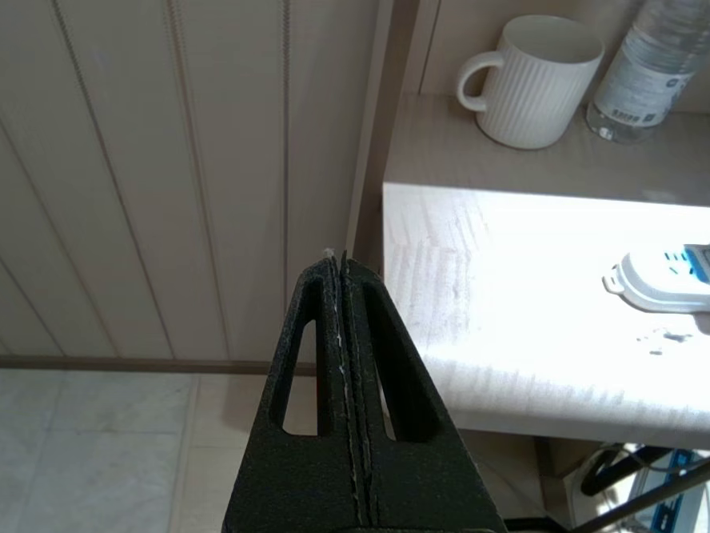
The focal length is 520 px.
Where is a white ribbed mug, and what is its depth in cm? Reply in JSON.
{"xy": [541, 62], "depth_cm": 48.1}
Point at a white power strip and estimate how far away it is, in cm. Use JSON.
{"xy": [669, 281], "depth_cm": 43.5}
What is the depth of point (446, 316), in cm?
41.1
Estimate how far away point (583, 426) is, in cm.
41.8
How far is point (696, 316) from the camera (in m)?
0.421
